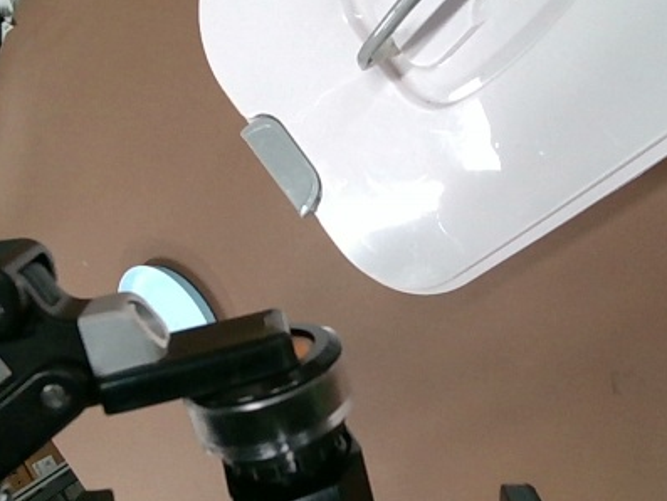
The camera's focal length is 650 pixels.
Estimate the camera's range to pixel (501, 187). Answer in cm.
31.7
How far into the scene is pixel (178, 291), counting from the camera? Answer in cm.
77.0
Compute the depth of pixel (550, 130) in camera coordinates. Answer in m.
0.292
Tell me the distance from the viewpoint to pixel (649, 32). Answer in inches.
10.0
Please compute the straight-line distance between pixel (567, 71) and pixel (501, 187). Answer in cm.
6.3
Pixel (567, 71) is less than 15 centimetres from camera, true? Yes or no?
no
